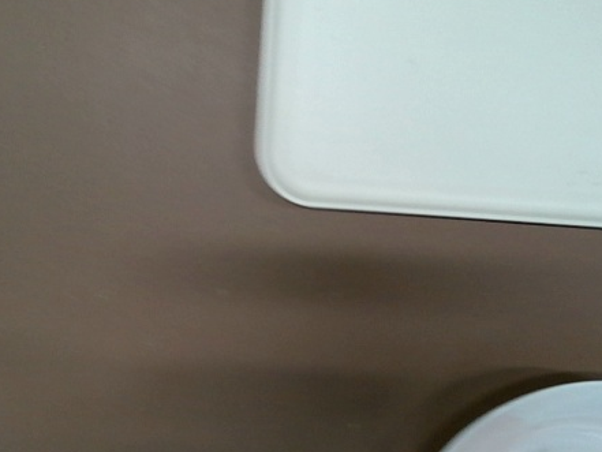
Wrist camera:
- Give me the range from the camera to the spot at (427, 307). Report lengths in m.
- about 0.338m
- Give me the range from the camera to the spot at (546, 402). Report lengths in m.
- about 0.333m
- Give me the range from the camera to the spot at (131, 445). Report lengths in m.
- about 0.343m
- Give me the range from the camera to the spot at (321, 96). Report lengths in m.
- about 0.318m
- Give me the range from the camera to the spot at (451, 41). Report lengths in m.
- about 0.317m
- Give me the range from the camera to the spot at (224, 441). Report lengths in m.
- about 0.345m
